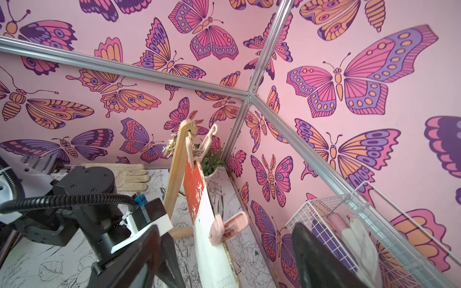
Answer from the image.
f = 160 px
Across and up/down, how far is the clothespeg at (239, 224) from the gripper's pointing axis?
Right by 1.1 centimetres and down by 4.8 centimetres
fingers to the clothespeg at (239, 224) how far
Approx. 6.6 centimetres
